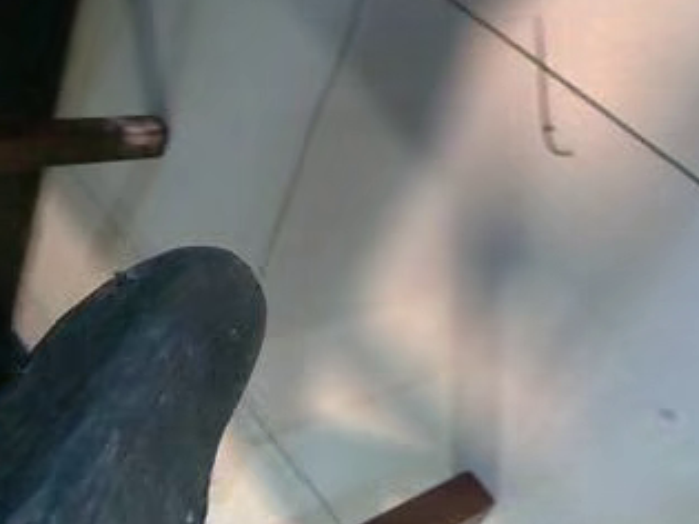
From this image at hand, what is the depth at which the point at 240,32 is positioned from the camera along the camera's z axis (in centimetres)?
97.5

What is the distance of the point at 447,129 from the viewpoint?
781mm

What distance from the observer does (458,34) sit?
29.83 inches

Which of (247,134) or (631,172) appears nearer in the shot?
(631,172)

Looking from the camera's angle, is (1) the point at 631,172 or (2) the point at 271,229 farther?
(2) the point at 271,229

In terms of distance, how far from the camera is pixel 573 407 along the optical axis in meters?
0.714

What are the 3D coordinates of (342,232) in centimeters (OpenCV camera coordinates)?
(-0.6, -3.2, 90.2)

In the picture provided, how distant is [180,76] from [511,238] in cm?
50.8

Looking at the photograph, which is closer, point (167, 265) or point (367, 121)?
point (167, 265)

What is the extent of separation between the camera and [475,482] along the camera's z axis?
31.87 inches

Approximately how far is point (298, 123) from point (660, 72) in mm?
410

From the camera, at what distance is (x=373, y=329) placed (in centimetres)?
88.3

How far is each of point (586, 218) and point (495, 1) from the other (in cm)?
19.8

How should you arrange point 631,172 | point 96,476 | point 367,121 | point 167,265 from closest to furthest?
1. point 96,476
2. point 167,265
3. point 631,172
4. point 367,121

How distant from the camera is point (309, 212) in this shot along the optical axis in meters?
0.934

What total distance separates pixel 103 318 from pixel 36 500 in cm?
2.0

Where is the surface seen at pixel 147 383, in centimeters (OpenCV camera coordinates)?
(-1.6, 0.9, 7.5)

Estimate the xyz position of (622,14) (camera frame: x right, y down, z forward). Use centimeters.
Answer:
(20.2, -18.5, 63.7)

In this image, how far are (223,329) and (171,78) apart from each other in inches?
40.97

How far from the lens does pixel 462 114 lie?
765mm

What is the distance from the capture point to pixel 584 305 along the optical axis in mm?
694

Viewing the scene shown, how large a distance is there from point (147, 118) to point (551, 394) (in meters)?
0.609

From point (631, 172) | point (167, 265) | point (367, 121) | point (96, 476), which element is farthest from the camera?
point (367, 121)
